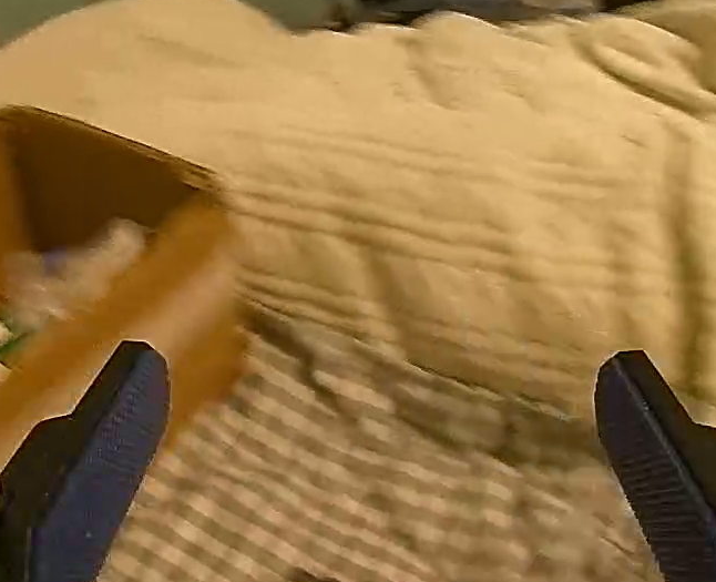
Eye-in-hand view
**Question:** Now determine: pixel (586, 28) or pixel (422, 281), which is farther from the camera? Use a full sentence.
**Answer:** Of pixel (586, 28) and pixel (422, 281), the more distant from the viewpoint is pixel (586, 28).

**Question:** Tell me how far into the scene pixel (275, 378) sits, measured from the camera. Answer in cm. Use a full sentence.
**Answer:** The photo places pixel (275, 378) at a depth of 45.6 cm.

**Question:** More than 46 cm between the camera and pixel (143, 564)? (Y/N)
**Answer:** N

